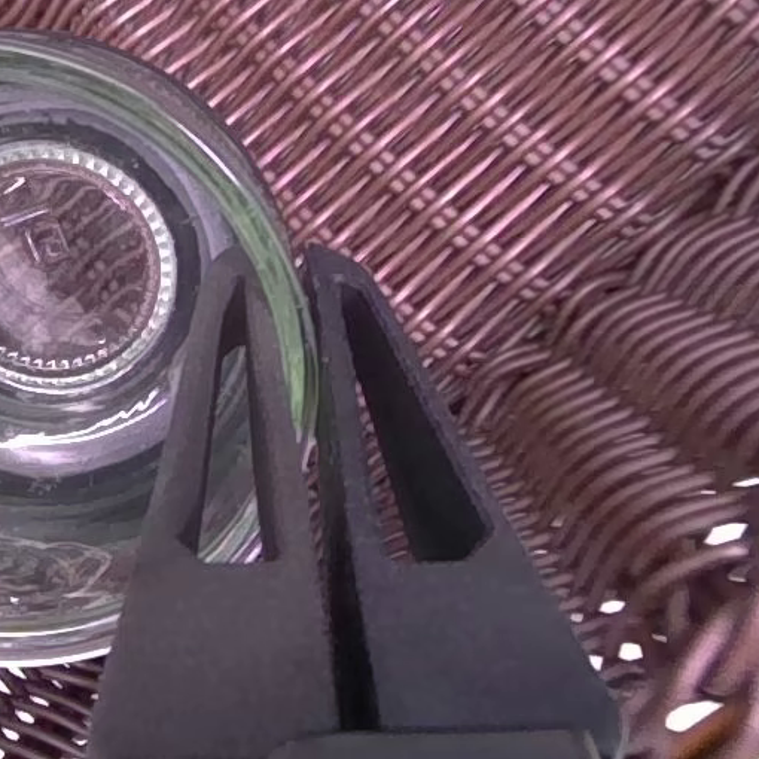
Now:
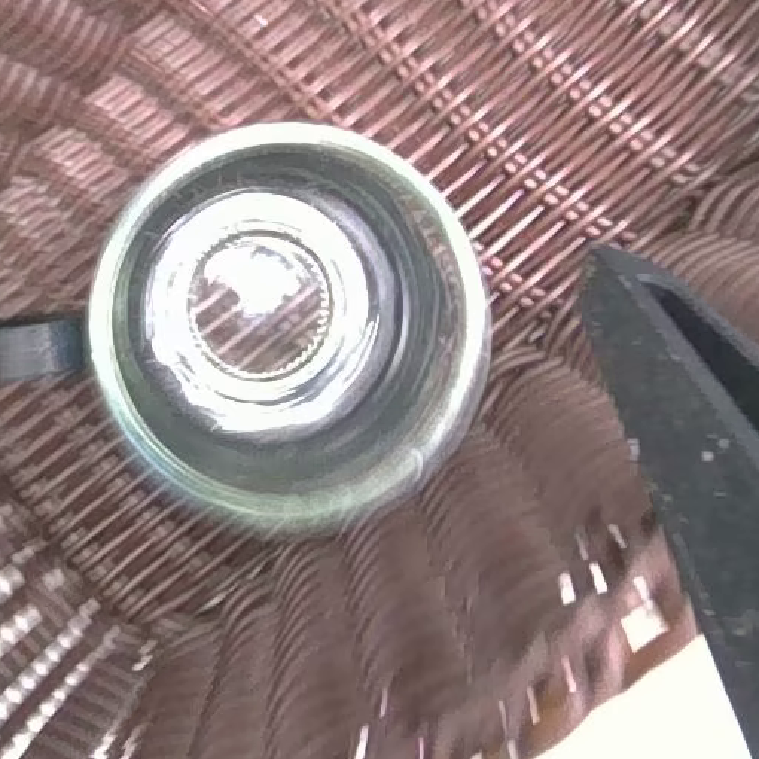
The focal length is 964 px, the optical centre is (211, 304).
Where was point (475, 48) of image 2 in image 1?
[468, 0]
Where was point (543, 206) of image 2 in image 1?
[548, 184]
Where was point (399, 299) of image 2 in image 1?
moved
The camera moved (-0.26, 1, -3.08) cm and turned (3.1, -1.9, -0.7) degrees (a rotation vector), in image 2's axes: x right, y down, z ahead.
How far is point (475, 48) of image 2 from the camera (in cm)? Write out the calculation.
Same point in image 1: (468, 0)
Lens distortion: small
Corrected for the turn = (468, 0) rotated by (-3.1, 1.9, 0.7) degrees = (502, 57)
Disparity in x = 502 − 475 = 27 px
Pixels from centre = 502 − 211 = 291 px
Depth = (focal length × move right − pixels from centre × move ahead) / disparity = (964 × (-0.26) − 291 × (-3.08)) / 27 = (-250.64 − (-896.28)) / 27 = 645.64 / 27 = 23.9 cm
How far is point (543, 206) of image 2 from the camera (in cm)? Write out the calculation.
Same point in image 1: (548, 184)
Lens distortion: small
Corrected for the turn = (548, 184) rotated by (-3.1, 1.9, 0.7) degrees = (584, 240)
Disparity in x = 584 − 543 = 41 px
Pixels from centre = 584 − 211 = 373 px
Depth = (focal length × move right − pixels from centre × move ahead) / disparity = (964 × (-0.26) − 373 × (-3.08)) / 41 = (-250.64 − (-1148.84)) / 41 = 898.2 / 41 = 21.9 cm
